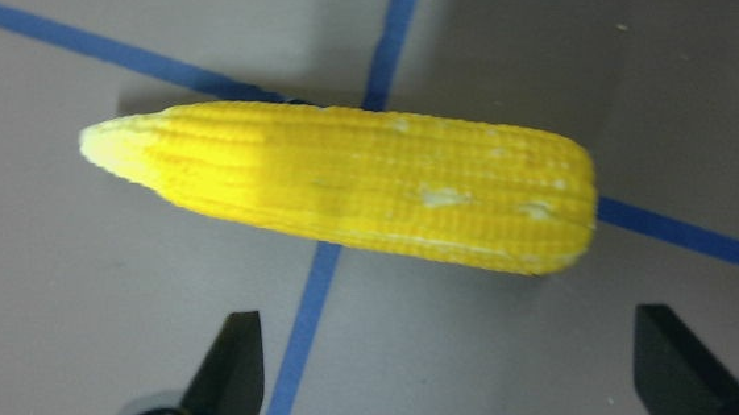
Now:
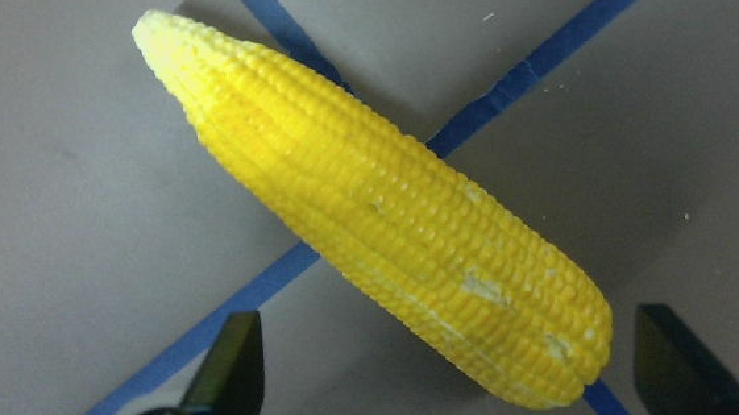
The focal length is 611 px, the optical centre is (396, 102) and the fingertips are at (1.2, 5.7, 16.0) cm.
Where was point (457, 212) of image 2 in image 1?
[389, 147]
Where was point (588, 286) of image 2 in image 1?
[544, 143]
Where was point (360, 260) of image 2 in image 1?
[336, 228]
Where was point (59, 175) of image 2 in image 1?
[121, 283]
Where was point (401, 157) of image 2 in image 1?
[320, 130]
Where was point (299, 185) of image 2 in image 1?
[253, 197]
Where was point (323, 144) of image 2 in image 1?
[250, 157]
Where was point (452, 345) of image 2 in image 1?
[456, 254]
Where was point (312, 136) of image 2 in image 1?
[238, 155]
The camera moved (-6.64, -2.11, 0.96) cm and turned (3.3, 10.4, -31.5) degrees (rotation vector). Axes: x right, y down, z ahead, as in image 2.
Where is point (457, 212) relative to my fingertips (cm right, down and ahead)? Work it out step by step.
Match in image 1: (389, 147)
Lens distortion: small
With the camera's turn undone = (389, 147) rotated by (-3.3, -10.4, 31.5) degrees = (249, 141)
Disparity in x = 249 - 457 = -208 px
Pixels from centre = 249 - 396 = -147 px
Depth = (focal length * move right - pixels from centre * move ahead) / disparity = (611 * (-6.64) - (-147) * 0.96) / (-208) = (-4057.04 - (-141.12)) / (-208) = -3915.92 / (-208) = 18.8 cm
Right of the camera = (x - centre x) * depth / focal length = (457 - 396) * 18.8 / 611 = 1.9 cm
Down from the camera = (y - centre y) * depth / focal length = (212 - 102) * 18.8 / 611 = 3.4 cm
Offset = (right, down, depth) - fingertips = (1.9, 3.4, 18.8) - (1.2, 5.7, 16.0) = (0.7, -2.3, 2.8) cm
Between the fingers? no
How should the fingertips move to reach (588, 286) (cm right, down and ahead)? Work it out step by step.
Match in image 1: (544, 143)
Lens distortion: small
With the camera's turn undone = (544, 143) rotated by (-3.3, -10.4, 31.5) degrees = (385, 217)
Disparity in x = 385 - 588 = -203 px
Pixels from centre = 385 - 396 = -11 px
Depth = (focal length * move right - pixels from centre * move ahead) / disparity = (611 * (-6.64) - (-11) * 0.96) / (-203) = (-4057.04 - (-10.56)) / (-203) = -4046.48 / (-203) = 19.9 cm
Right of the camera = (x - centre x) * depth / focal length = (588 - 396) * 19.9 / 611 = 6.3 cm
Down from the camera = (y - centre y) * depth / focal length = (286 - 102) * 19.9 / 611 = 6.0 cm
Offset = (right, down, depth) - fingertips = (6.3, 6.0, 19.9) - (1.2, 5.7, 16.0) = (5.1, 0.3, 3.9) cm
Between the fingers? no
